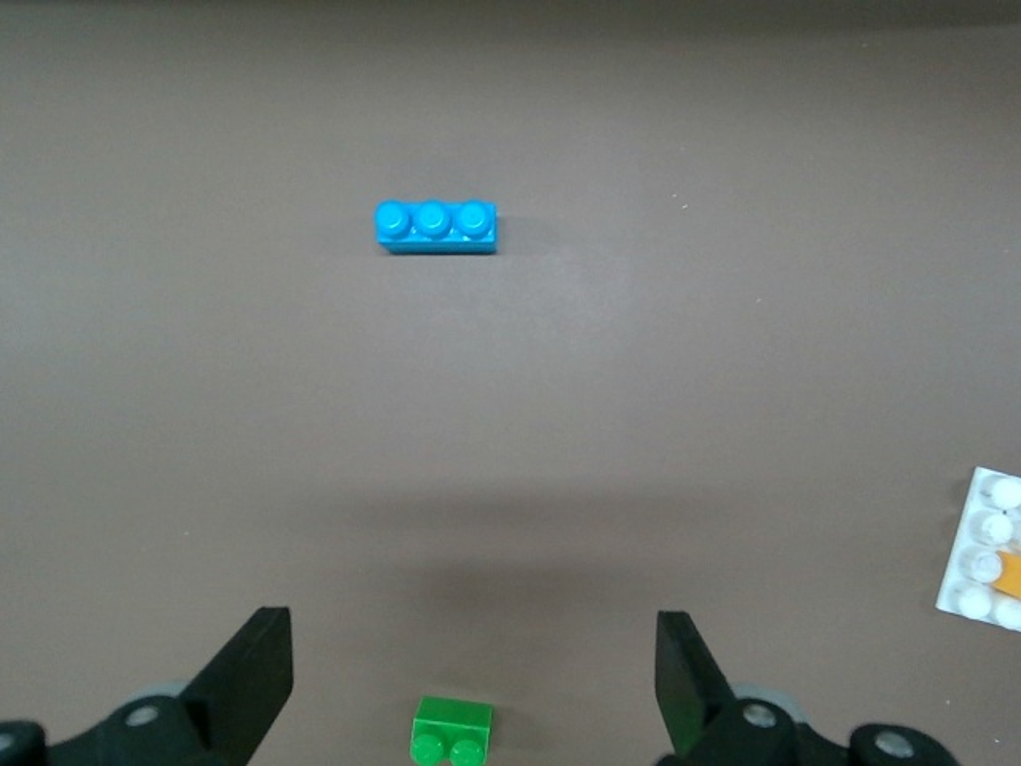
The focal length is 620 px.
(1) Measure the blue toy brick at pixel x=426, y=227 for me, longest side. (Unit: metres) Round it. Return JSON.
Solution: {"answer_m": 0.09}
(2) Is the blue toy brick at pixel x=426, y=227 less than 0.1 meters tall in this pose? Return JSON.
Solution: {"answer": true}
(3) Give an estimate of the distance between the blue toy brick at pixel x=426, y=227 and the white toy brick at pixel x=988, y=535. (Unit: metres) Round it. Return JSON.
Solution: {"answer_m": 0.53}
